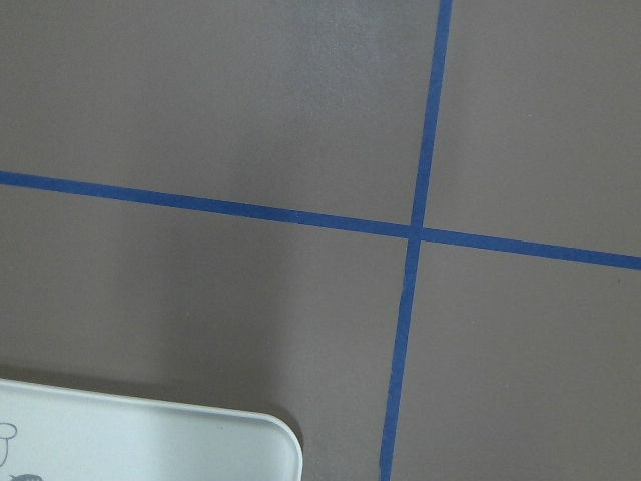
Straight-line distance, the spot at (321, 257) to the spot at (334, 86)? (in centimetres) Digits only.

13.2

Straight-line distance, the spot at (423, 244) to the spot at (315, 220)? (in centimetres) Digits only.

8.4

Straight-line distance, the spot at (280, 435) to the spot at (151, 204)? (in centimetres) Digits only.

20.1

At what distance from the camera does the spot at (315, 220) appear? (in centimetres) Digits only.

35.5

